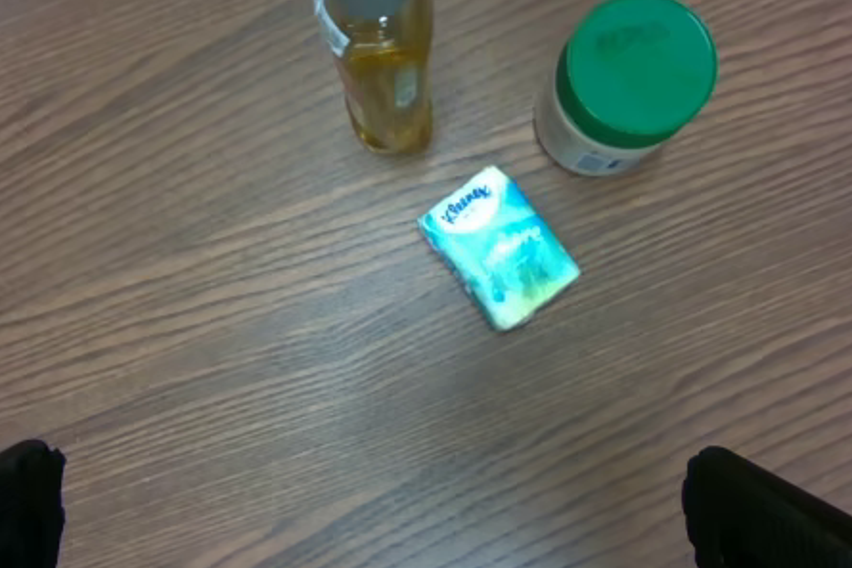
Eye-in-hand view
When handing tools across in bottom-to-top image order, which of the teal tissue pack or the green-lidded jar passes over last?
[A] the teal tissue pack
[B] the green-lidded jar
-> [B]
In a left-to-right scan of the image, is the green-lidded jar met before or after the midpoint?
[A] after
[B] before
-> [A]
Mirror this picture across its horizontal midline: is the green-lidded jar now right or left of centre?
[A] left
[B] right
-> [B]
